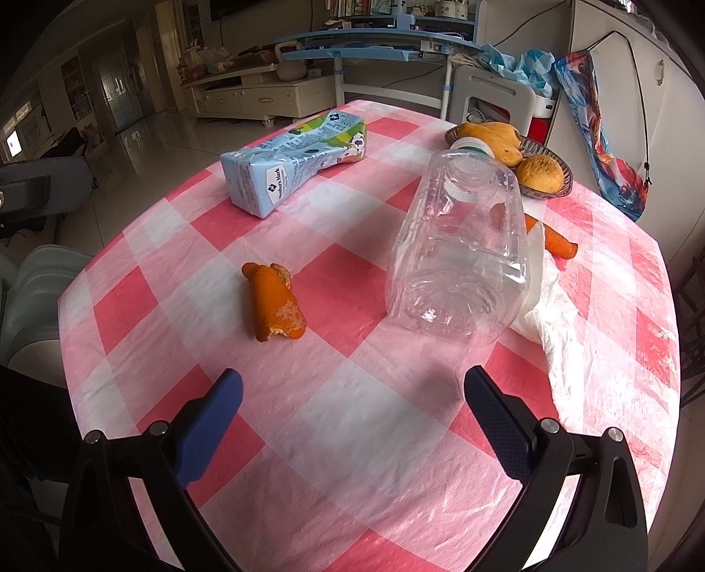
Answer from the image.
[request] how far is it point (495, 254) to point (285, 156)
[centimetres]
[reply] 13.8 centimetres.
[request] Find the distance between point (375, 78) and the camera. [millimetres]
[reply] 1082 millimetres.
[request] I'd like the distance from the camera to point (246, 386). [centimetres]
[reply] 11.4 centimetres.
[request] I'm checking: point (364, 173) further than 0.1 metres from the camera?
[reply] Yes.
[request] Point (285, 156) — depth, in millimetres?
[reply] 154 millimetres.
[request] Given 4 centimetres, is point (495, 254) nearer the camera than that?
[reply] No.
